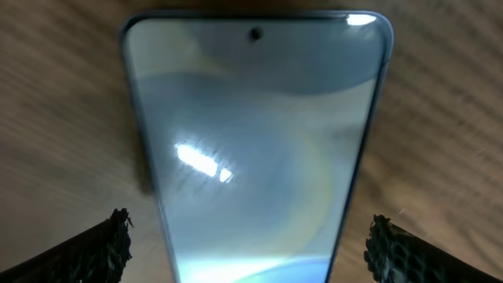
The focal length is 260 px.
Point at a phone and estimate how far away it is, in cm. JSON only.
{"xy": [255, 86], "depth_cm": 8.1}
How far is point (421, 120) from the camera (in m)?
0.092
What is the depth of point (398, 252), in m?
0.080
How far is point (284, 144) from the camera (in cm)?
9.1
